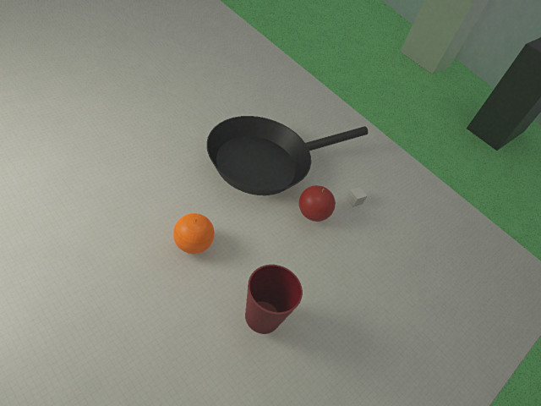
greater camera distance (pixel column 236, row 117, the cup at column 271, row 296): Pixel column 236, row 117.
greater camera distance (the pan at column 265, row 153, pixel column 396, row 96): Pixel column 396, row 96.
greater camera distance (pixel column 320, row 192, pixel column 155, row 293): Pixel column 320, row 192.
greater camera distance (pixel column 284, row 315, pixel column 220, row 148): Pixel column 220, row 148.
